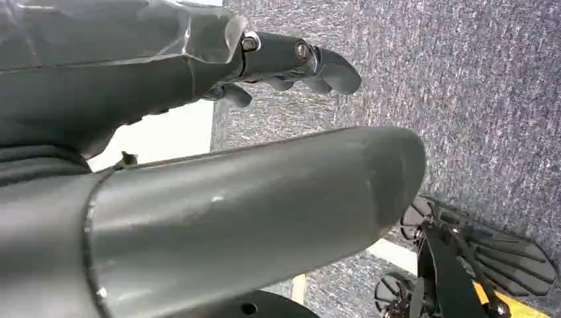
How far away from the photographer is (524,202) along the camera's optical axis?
0.43 metres

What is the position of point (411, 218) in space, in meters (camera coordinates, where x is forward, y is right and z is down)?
(0.553, 0.241, 0.105)

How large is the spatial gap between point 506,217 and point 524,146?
4.52 inches

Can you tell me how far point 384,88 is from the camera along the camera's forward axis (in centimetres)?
58.8

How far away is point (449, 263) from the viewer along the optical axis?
361 mm

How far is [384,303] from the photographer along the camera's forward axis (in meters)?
0.60

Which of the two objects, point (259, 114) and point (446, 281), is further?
point (259, 114)

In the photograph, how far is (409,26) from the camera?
54.1 centimetres

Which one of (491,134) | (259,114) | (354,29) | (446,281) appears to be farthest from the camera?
(259,114)

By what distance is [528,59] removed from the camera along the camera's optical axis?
0.42 m

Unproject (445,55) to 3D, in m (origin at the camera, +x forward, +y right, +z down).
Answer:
(0.498, 0.278, -0.192)

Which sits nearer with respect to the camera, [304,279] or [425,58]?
[425,58]

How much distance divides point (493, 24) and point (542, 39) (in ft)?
0.23

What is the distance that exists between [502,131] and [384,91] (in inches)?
8.80

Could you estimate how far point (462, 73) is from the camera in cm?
48.1

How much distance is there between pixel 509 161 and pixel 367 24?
1.253ft

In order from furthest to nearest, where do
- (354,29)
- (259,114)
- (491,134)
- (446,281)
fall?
1. (259,114)
2. (354,29)
3. (491,134)
4. (446,281)

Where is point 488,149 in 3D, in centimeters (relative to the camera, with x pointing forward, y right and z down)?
(45.9, 32.7, -2.4)

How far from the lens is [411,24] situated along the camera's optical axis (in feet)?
1.76

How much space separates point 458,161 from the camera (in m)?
0.49

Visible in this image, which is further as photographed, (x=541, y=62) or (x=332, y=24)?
(x=332, y=24)

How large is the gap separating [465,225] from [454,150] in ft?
0.42

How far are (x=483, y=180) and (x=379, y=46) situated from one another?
32.6cm
